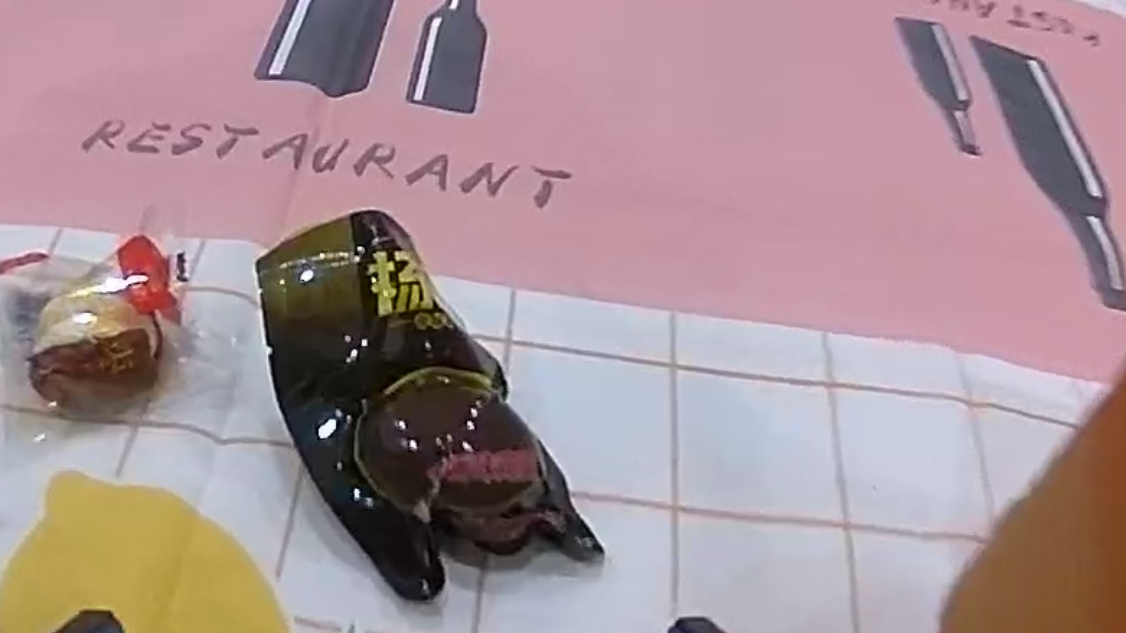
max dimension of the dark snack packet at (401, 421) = 84 mm
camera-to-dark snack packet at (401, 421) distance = 246 mm
